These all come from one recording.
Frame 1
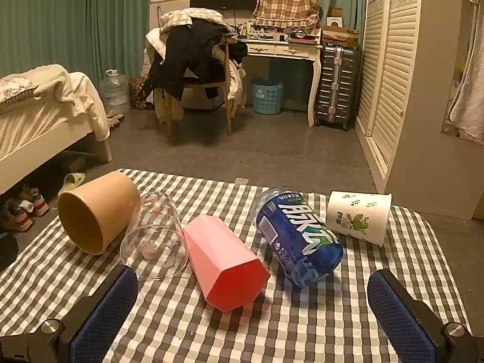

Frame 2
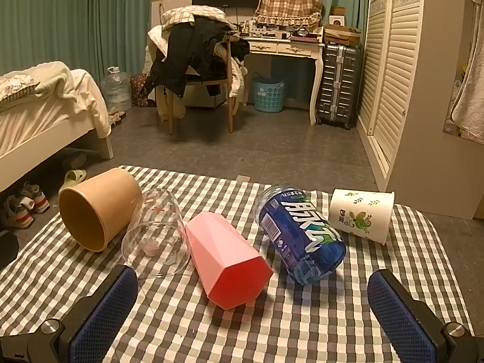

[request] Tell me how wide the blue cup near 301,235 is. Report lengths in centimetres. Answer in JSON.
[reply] {"result_cm": 6.0}
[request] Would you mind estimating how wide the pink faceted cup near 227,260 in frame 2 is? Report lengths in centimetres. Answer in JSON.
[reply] {"result_cm": 5.8}
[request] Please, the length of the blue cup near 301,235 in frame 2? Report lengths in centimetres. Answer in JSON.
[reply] {"result_cm": 12.1}
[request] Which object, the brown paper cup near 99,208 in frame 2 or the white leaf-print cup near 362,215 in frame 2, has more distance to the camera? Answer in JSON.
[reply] {"result": "white leaf-print cup"}
